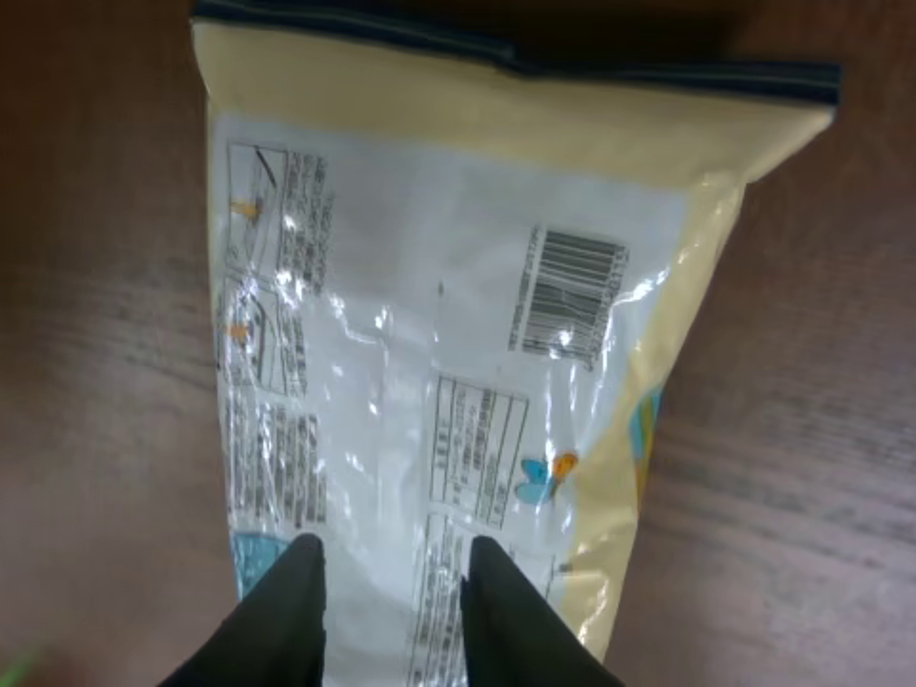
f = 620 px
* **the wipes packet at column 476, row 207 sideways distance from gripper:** Right 1.7 cm.
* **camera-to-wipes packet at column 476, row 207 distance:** 12.5 cm.
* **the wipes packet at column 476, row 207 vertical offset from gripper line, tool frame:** Up 4.4 cm.
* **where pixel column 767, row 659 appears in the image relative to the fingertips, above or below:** Below.
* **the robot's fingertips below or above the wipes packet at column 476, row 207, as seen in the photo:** Below.
